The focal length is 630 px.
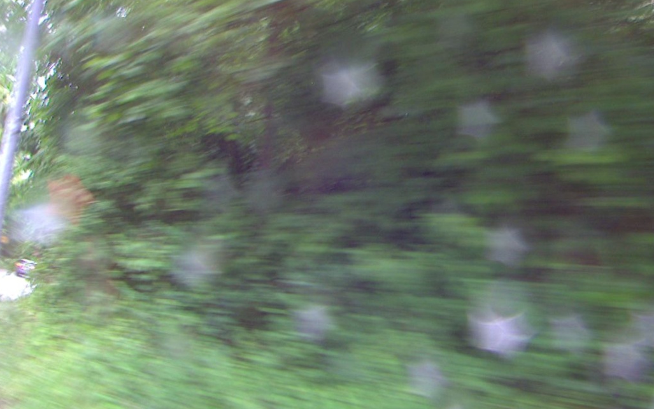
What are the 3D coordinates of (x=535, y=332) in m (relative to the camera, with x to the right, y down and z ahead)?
(1.11, 0.65, 3.27)

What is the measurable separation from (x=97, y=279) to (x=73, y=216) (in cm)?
77

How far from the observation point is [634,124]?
3.39 m

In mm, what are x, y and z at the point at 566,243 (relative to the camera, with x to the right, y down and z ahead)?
(1357, 212, 3528)

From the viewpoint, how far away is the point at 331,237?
4.64 meters

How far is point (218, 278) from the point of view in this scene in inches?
206

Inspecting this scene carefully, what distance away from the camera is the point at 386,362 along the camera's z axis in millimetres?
3731

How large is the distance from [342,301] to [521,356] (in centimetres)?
143

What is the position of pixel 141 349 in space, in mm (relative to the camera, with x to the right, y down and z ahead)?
(-1695, 1274, 5675)

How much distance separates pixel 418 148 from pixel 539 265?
4.47 ft

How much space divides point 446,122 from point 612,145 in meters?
0.94

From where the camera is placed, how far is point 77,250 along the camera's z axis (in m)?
6.46

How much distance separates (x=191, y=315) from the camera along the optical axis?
5.53 metres

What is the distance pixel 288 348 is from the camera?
4302 mm

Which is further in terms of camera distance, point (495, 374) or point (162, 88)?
point (162, 88)

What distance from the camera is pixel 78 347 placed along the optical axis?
6.30m

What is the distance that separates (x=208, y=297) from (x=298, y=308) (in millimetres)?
1107

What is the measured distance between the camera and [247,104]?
5272 millimetres

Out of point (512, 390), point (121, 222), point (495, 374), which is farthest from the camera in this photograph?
point (121, 222)

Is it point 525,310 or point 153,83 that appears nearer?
point 525,310

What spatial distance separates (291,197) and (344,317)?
211 centimetres

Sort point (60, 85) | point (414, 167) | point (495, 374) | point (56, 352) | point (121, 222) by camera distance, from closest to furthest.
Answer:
point (495, 374)
point (414, 167)
point (56, 352)
point (121, 222)
point (60, 85)
